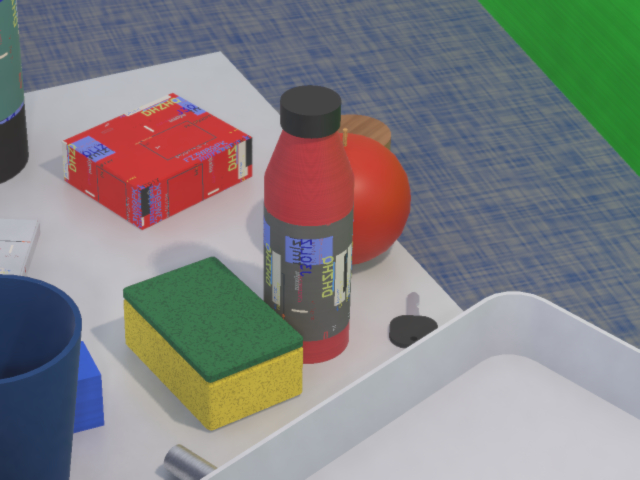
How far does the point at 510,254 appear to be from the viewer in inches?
40.92

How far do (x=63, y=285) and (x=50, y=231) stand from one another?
5.5cm

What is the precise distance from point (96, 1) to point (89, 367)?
0.470 meters

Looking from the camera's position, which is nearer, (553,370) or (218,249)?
(553,370)

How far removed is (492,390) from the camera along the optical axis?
3.042 ft

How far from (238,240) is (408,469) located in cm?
21.9

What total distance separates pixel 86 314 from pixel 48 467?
176 mm

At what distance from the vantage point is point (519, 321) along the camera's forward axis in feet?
3.083

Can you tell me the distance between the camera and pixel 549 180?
1.106 meters

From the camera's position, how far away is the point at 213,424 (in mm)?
897

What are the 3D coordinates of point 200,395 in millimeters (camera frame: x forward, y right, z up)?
(893, -59, -77)

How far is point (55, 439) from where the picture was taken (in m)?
0.808

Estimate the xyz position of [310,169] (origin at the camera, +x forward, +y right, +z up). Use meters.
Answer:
(0.886, -0.005, 0.035)

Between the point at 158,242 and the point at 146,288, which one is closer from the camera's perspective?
the point at 146,288

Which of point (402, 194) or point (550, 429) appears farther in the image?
point (402, 194)

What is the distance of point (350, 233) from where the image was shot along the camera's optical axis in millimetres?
919

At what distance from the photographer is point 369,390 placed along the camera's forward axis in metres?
0.877
